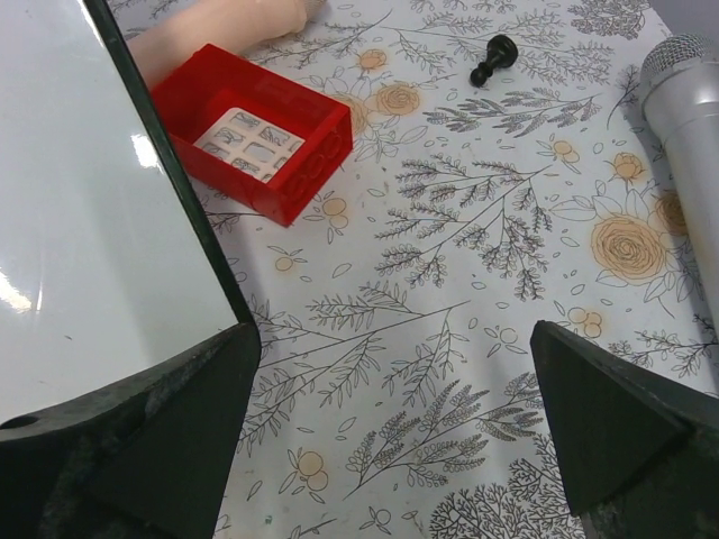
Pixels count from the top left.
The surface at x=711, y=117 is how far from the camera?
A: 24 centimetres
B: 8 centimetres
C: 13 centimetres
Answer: A
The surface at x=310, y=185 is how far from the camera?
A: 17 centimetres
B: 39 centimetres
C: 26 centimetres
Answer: C
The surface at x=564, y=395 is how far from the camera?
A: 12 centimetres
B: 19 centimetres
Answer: A
